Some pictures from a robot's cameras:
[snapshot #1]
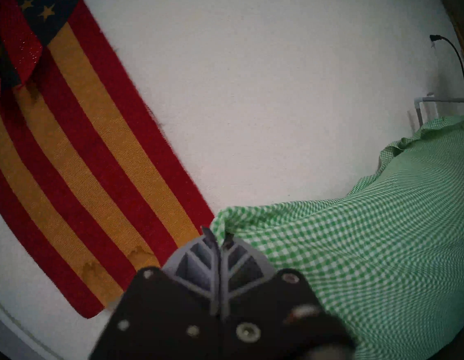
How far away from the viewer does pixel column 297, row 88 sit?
About 423 millimeters.
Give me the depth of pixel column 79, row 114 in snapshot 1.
294 millimeters.
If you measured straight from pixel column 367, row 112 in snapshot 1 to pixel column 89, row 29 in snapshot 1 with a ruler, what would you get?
646 millimeters or so.
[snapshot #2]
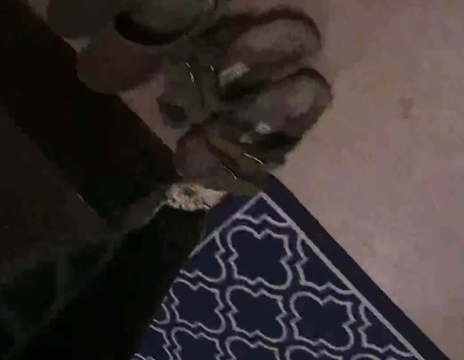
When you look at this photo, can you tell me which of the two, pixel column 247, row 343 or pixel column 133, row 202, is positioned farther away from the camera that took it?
My answer is pixel column 247, row 343.
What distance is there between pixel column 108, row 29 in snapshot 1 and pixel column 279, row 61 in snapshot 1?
Around 330 millimeters, point to point.
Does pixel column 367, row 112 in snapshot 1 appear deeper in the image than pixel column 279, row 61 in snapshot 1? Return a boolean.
true
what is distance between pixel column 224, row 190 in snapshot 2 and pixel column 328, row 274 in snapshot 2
Roughly 197 millimeters in a straight line.
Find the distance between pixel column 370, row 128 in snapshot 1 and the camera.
512 millimeters, roughly.
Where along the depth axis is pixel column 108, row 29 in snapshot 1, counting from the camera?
Somewhere near 286 millimeters.
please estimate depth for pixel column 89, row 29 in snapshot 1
About 269 millimeters from the camera.
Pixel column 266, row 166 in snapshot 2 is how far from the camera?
Roughly 562 millimeters.
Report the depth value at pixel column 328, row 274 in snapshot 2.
It's about 646 millimeters away.
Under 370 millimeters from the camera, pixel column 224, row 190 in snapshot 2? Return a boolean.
false
